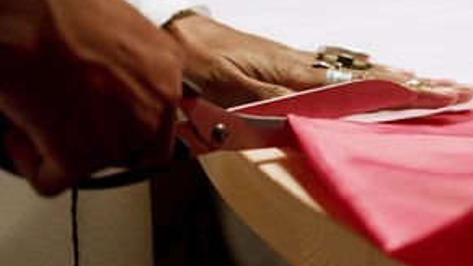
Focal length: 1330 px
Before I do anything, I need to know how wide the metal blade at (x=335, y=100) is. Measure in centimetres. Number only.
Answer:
1.7
